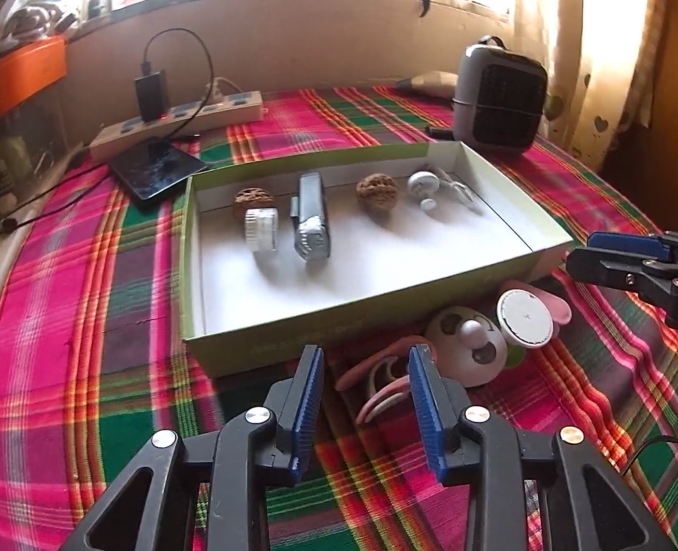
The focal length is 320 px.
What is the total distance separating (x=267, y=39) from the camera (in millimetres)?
435

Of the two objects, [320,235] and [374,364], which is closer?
[374,364]

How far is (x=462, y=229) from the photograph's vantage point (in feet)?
0.766

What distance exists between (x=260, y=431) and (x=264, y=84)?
580 millimetres

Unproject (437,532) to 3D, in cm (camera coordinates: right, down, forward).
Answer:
(3.9, 11.0, 9.9)

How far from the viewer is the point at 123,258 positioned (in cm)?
20.3

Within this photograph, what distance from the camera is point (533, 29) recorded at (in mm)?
386

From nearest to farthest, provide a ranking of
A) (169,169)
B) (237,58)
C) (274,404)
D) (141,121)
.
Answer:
(274,404)
(169,169)
(141,121)
(237,58)

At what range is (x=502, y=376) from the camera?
0.151m

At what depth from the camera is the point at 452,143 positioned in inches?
10.55

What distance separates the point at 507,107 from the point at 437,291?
11.00 inches

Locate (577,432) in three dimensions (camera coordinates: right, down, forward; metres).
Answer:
(0.061, 0.041, 0.058)

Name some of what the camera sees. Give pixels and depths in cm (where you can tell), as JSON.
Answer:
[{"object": "small clear jar", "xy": [260, 229]}, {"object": "white knob", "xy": [422, 184], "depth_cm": 24.2}, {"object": "grey fan heater", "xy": [499, 100], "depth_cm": 28.5}, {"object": "white round toy", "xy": [469, 341], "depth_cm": 14.3}, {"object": "phone", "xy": [158, 170], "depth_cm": 27.6}, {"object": "black charger", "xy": [152, 97], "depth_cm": 32.4}]

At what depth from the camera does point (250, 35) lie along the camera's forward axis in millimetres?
420

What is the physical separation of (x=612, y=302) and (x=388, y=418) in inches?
8.11

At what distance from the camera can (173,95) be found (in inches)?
17.39

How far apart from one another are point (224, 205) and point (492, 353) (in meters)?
0.215

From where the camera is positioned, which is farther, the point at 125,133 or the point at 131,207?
the point at 125,133
